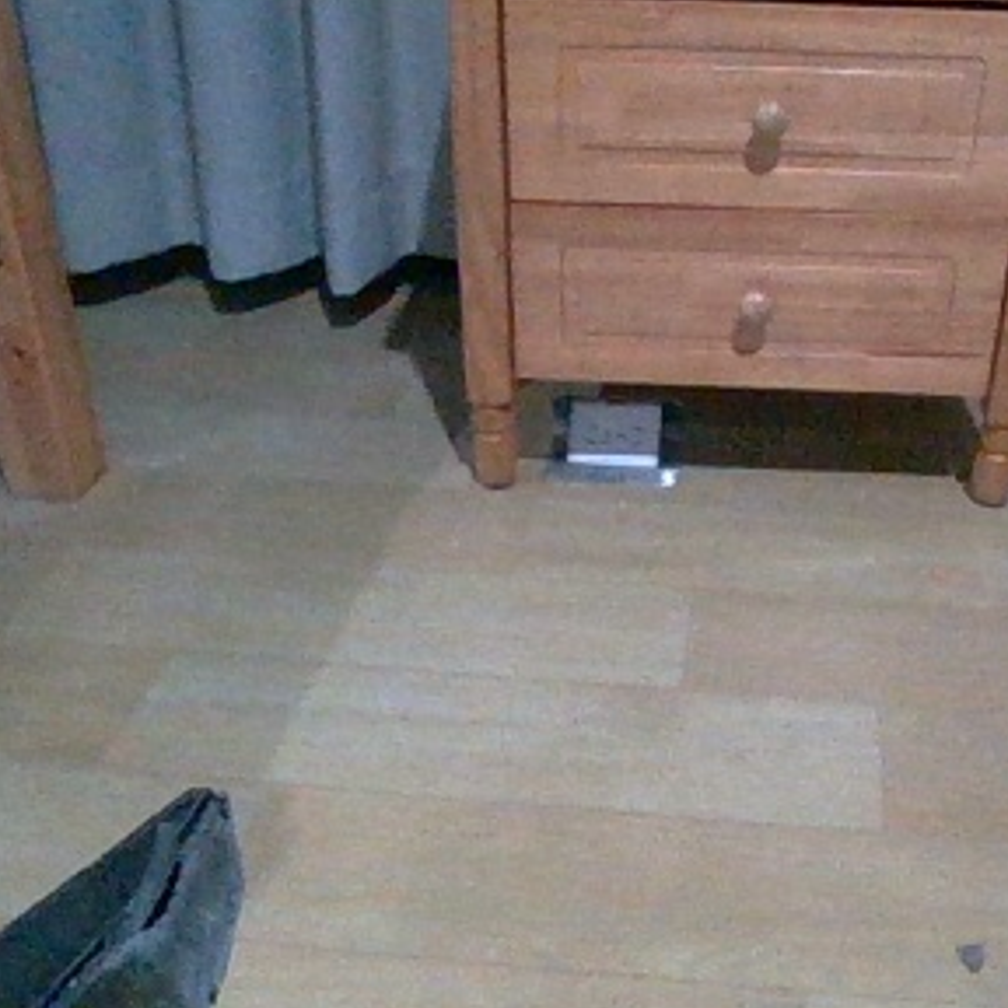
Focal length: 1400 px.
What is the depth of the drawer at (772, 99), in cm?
93.8
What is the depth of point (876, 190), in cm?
99.0
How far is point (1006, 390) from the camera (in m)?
1.076
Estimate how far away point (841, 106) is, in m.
0.968
